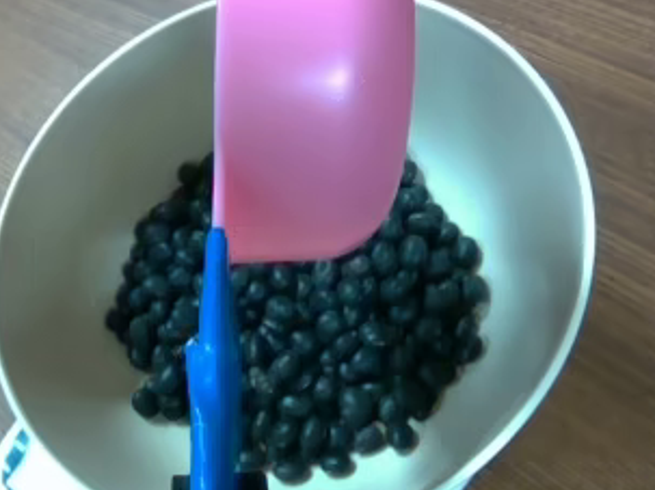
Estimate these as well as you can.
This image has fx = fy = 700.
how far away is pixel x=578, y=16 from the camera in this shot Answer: roughly 12.8 inches
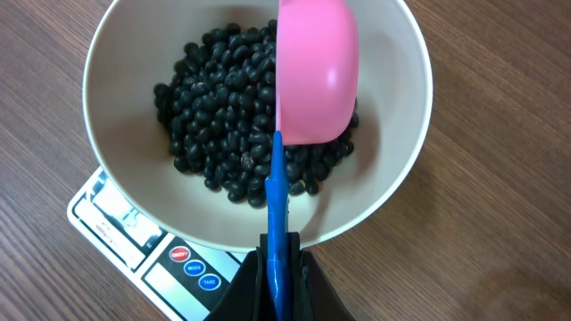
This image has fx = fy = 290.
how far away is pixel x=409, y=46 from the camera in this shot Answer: roughly 5.8 inches
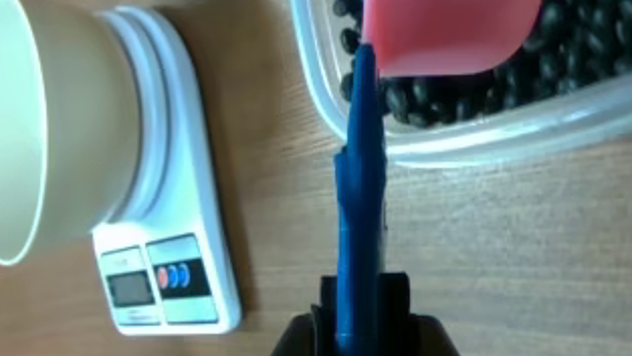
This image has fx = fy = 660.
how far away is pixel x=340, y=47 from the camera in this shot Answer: roughly 9.0 inches
